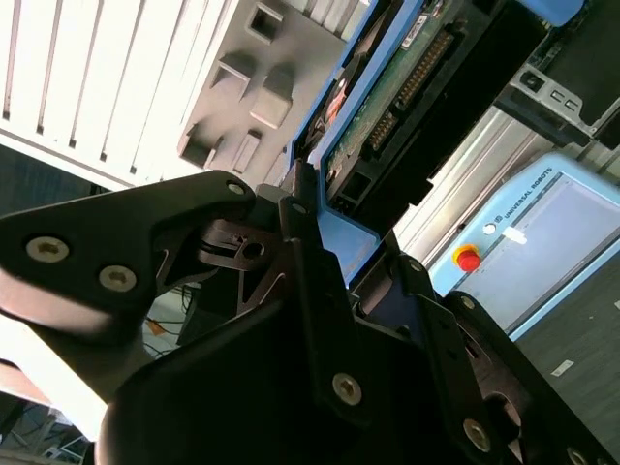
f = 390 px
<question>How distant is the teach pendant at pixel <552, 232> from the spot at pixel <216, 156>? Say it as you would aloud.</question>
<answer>forty-seven centimetres</answer>
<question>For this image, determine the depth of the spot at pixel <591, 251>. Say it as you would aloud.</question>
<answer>fifty-five centimetres</answer>
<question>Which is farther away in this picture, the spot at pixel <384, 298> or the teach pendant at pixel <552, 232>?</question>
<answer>the teach pendant at pixel <552, 232></answer>
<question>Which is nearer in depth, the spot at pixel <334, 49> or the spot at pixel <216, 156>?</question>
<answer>the spot at pixel <334, 49></answer>
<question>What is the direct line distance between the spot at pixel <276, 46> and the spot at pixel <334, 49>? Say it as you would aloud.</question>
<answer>six centimetres</answer>
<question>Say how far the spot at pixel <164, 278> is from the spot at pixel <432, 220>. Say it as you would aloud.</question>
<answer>fifty centimetres</answer>
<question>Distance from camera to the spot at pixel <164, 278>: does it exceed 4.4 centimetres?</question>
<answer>yes</answer>
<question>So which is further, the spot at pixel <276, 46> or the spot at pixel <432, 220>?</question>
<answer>the spot at pixel <432, 220></answer>
